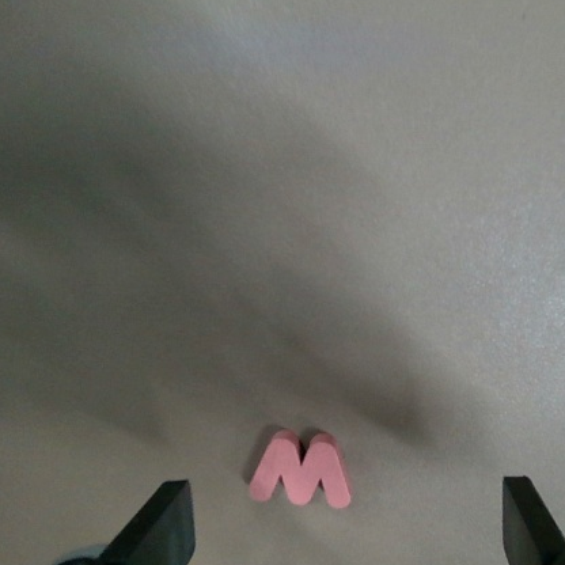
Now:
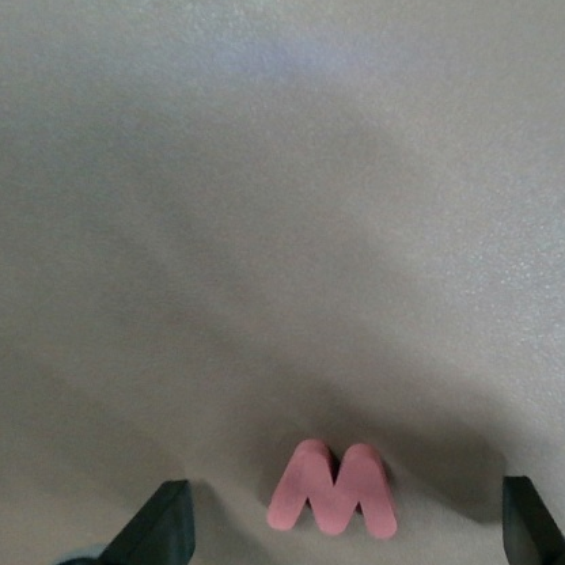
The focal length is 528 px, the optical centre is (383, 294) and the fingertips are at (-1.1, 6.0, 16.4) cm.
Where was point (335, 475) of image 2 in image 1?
[302, 457]
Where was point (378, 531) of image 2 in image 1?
[335, 502]
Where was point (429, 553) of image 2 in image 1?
[379, 521]
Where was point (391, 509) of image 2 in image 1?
[346, 486]
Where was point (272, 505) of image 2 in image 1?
[252, 482]
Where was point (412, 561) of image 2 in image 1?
[363, 525]
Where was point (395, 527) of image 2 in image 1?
[350, 499]
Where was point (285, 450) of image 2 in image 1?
[263, 438]
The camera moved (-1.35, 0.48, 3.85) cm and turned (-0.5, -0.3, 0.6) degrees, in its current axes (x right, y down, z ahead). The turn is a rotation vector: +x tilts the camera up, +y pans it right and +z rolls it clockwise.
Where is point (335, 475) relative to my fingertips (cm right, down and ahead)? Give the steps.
In image 1: (302, 457)
Lens distortion: small
Corrected for the turn = (302, 457) rotated by (0.5, 0.3, -0.6) degrees = (307, 453)
Disparity in x = 307 - 335 = -28 px
Pixels from centre = 307 - 383 = -76 px
Depth = (focal length * move right - pixels from centre * move ahead) / disparity = (528 * (-1.35) - (-76) * 3.85) / (-28) = (-712.8 - (-292.6)) / (-28) = -420.2 / (-28) = 15.0 cm
Right of the camera = (x - centre x) * depth / focal length = (335 - 383) * 15.0 / 528 = -1.4 cm
Down from the camera = (y - centre y) * depth / focal length = (475 - 294) * 15.0 / 528 = 5.1 cm
Offset = (right, down, depth) - fingertips = (-1.4, 5.1, 15.0) - (-1.1, 6.0, 16.4) = (-0.3, -0.9, -1.4) cm
Between the fingers? yes
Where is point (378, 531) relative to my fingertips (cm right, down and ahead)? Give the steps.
In image 1: (335, 502)
Lens distortion: small
Corrected for the turn = (335, 502) rotated by (0.5, 0.3, -0.6) degrees = (340, 497)
Disparity in x = 340 - 378 = -38 px
Pixels from centre = 340 - 383 = -43 px
Depth = (focal length * move right - pixels from centre * move ahead) / disparity = (528 * (-1.35) - (-43) * 3.85) / (-38) = (-712.8 - (-165.55)) / (-38) = -547.25 / (-38) = 14.4 cm
Right of the camera = (x - centre x) * depth / focal length = (378 - 383) * 14.4 / 528 = -0.1 cm
Down from the camera = (y - centre y) * depth / focal length = (531 - 294) * 14.4 / 528 = 6.5 cm
Offset = (right, down, depth) - fingertips = (-0.1, 6.5, 14.4) - (-1.1, 6.0, 16.4) = (1.0, 0.5, -2.0) cm
Between the fingers? yes
